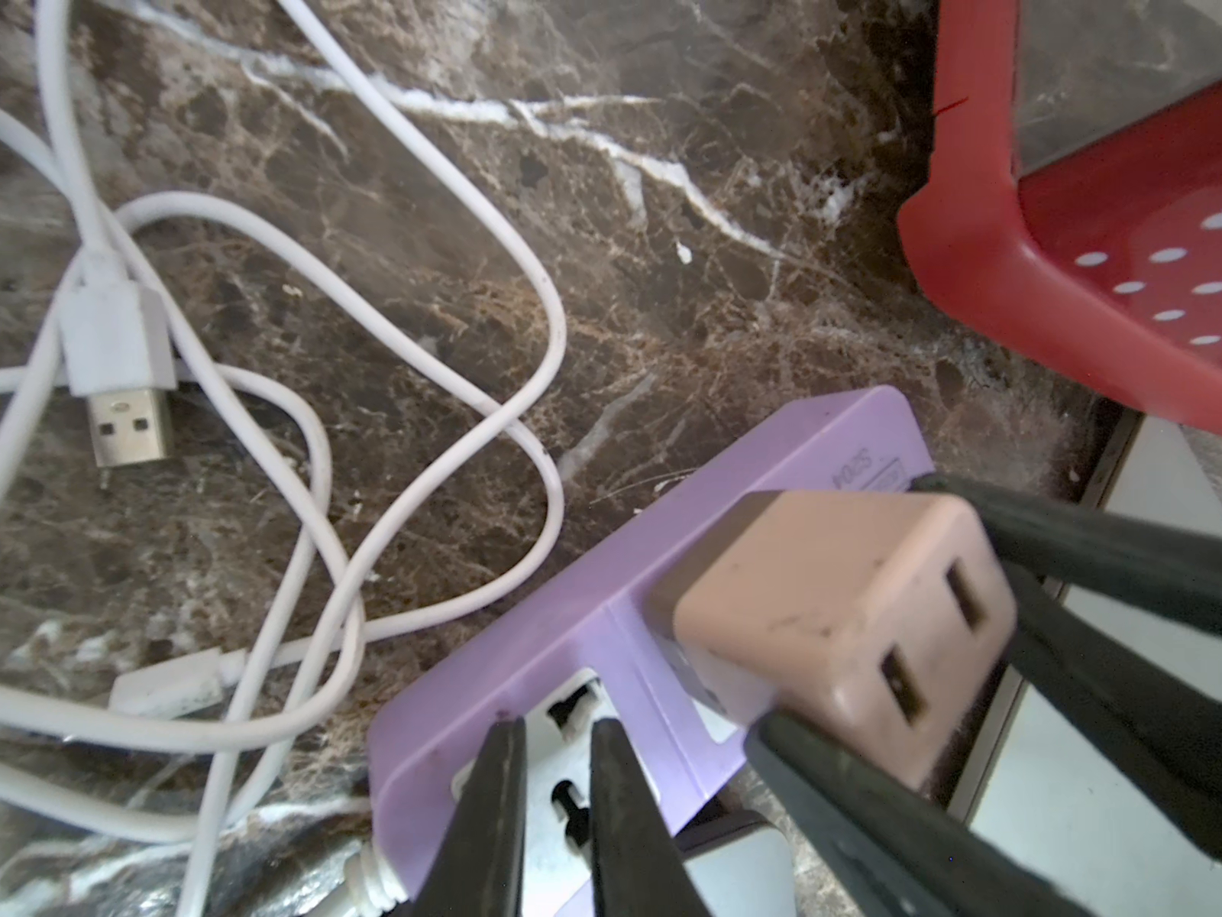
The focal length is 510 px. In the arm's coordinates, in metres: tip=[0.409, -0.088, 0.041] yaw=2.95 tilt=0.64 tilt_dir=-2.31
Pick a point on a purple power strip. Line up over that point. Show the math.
Purple power strip: pixel (539, 634)
Going straight down, the gripper lands at: (542, 734)
Offset right in the picture ≈ 0.003 m
Offset up in the picture ≈ 0.016 m
Picture right, in the arm's axes = (cos(yaw), sin(yaw)) = (cos(2.95), sin(2.95)) = (-0.982, 0.190)
Picture up, in the arm's axes = (-sin(yaw), cos(yaw)) = (-0.190, -0.982)
Move = offset right · picture right + offset up · picture up = 0.003 · (-0.982, 0.190) + 0.016 · (-0.190, -0.982) = (-0.006, -0.015) m
Target = tip + move = (0.409, -0.088) + (-0.006, -0.015) = (0.403, -0.103) m
Length of the move = √((-0.006)² + (-0.015)²) = 0.016 m
Lined up already (within 0.02 m)? 0.016 < 0.02, so yes
